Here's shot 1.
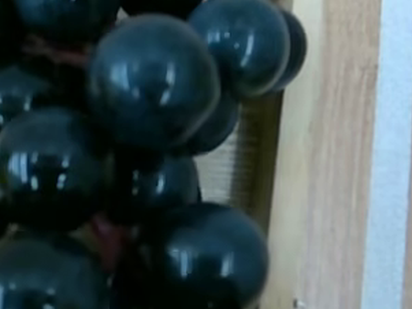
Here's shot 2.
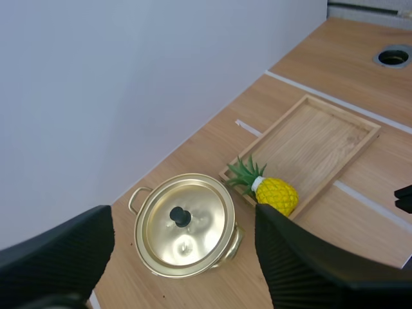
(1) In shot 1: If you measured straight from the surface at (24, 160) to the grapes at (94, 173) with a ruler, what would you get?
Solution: 1.1 cm.
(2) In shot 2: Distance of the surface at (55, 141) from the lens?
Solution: 41.1 cm.
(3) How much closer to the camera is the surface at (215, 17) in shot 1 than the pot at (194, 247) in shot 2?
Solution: 26.9 cm.
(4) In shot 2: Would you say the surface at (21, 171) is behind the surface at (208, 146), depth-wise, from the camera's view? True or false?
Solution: False.
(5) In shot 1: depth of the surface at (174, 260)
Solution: 8.6 cm.
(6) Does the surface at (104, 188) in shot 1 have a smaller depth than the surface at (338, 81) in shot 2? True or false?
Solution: True.
